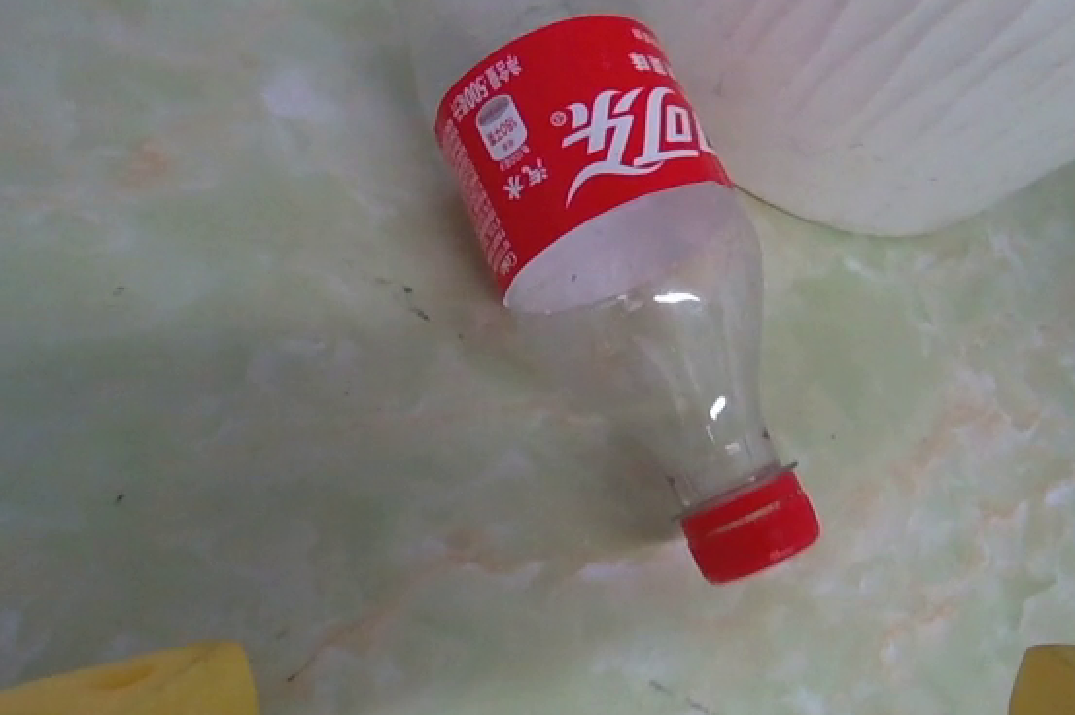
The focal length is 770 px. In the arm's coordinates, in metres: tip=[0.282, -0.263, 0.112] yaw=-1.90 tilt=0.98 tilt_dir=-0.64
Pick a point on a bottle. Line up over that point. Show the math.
Bottle: pixel (603, 224)
Where the gripper would land: (463, 670)
Error right in the image ≈ 0.008 m
Error up in the image ≈ 0.087 m
Image right, in the arm's axes = (cos(yaw), sin(yaw)) = (cos(-1.90), sin(-1.90)) = (-0.323, -0.946)
Image up, in the arm's axes = (-sin(yaw), cos(yaw)) = (0.946, -0.323)
Move = error right · image right + error up · image up = 0.008 · (-0.323, -0.946) + 0.087 · (0.946, -0.323) = (0.080, -0.036) m
New position = tip + move = (0.282, -0.263) + (0.080, -0.036) = (0.362, -0.299) m
Distance to move = √(0.080² + (-0.036)²) = 0.088 m
Lined up before the move (within 0.02 m)? 0.088 ≥ 0.02, so no
